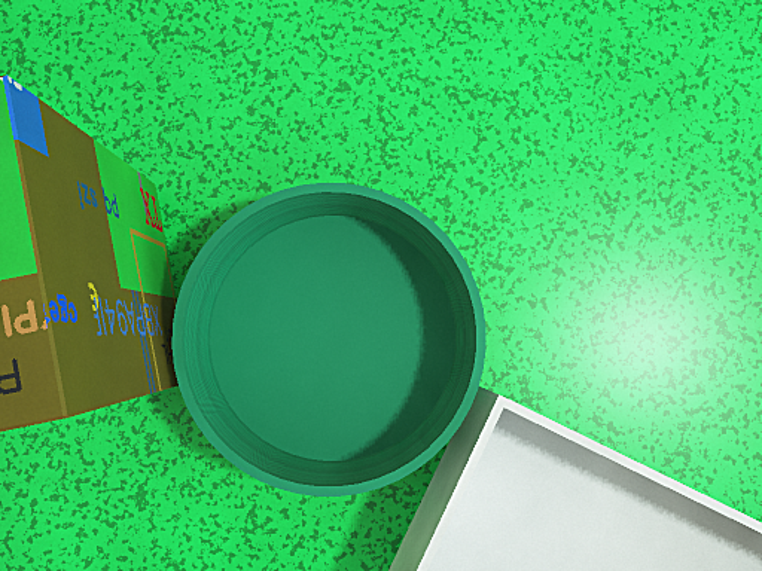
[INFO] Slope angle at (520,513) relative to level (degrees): 0°
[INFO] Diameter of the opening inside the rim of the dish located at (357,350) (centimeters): 10.9 cm
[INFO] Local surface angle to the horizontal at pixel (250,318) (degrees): 0°
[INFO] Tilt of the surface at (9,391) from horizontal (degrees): 0°
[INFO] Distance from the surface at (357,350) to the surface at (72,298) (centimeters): 13.2 cm
